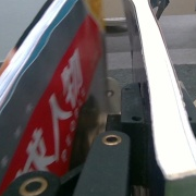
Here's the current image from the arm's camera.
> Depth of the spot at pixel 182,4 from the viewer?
~1.35 m
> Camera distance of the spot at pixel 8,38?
~1.52 m
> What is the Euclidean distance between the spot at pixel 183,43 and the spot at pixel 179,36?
~0.11 m
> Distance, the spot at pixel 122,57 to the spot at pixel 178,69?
~0.40 m
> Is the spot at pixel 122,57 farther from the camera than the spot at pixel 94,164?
Yes
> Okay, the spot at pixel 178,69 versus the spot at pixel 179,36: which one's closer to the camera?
The spot at pixel 178,69
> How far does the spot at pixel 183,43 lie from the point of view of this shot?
~1.77 m
